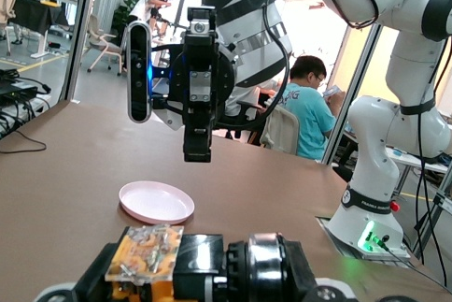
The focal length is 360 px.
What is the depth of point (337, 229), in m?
1.00
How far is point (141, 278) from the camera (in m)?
0.12
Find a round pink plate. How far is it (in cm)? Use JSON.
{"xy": [153, 202], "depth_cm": 87.6}
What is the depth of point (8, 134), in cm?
102.9
